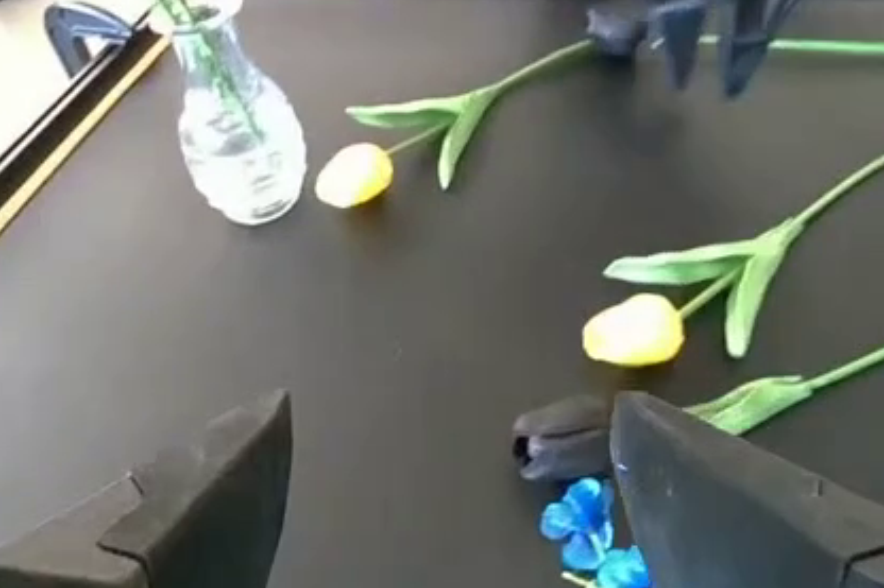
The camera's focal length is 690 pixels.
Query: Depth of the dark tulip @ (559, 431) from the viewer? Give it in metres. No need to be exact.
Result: 0.28 metres
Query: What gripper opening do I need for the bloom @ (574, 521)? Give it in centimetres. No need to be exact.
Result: 3 centimetres
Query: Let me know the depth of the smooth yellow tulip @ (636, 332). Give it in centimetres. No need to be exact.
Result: 31 centimetres
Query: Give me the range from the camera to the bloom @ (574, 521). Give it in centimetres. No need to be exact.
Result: 28 centimetres
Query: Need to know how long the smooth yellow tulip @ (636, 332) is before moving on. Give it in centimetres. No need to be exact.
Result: 5 centimetres
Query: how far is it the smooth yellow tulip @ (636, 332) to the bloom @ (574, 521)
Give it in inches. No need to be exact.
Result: 4 inches
